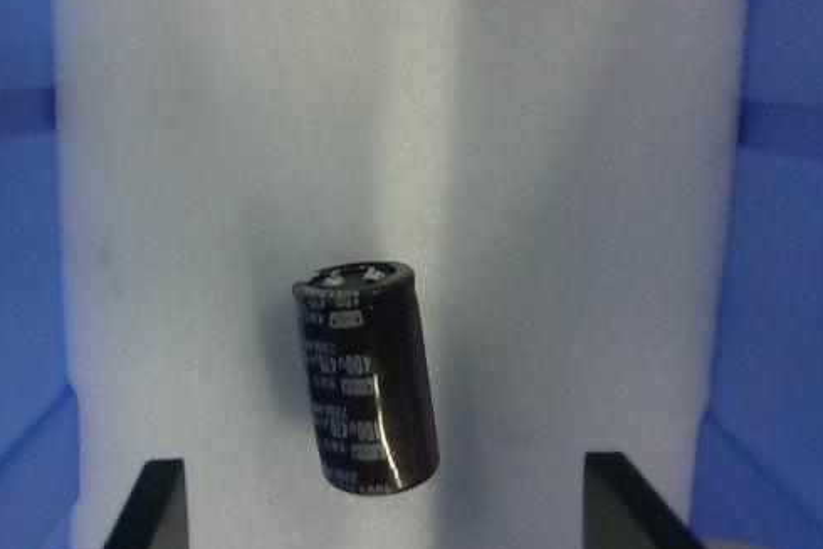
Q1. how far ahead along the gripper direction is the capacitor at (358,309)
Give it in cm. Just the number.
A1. 2.6

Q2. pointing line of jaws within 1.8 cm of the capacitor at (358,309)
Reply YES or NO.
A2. NO

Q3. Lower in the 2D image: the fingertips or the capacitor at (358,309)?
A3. the fingertips

